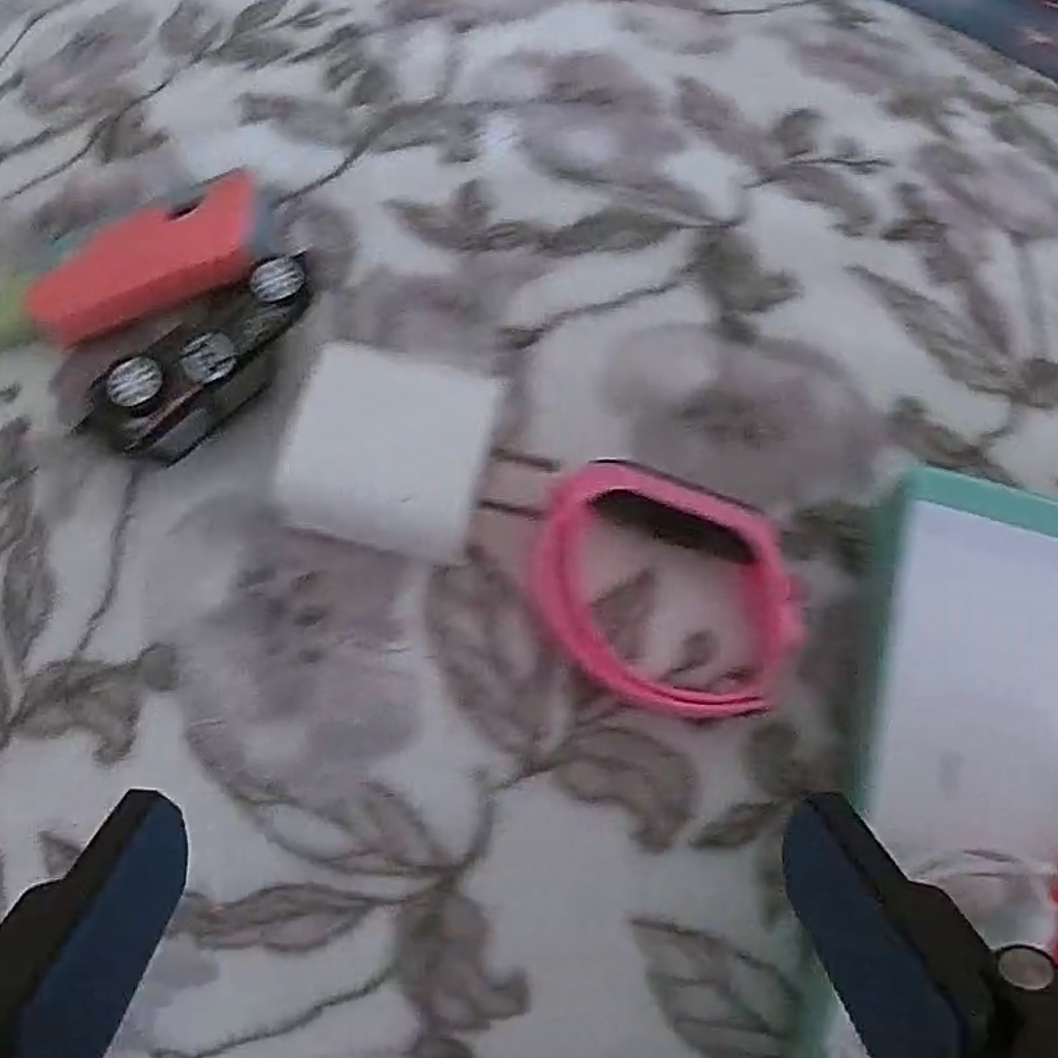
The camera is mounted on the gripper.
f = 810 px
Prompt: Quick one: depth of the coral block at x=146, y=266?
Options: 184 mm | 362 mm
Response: 184 mm

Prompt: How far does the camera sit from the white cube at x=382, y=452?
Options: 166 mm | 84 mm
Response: 166 mm

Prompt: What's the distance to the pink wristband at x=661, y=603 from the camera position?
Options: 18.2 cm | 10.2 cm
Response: 18.2 cm

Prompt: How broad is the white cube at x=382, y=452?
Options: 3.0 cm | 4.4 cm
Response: 4.4 cm

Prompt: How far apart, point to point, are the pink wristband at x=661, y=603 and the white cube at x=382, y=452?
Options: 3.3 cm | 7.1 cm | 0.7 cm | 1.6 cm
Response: 7.1 cm

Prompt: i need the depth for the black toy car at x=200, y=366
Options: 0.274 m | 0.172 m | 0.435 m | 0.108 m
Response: 0.172 m

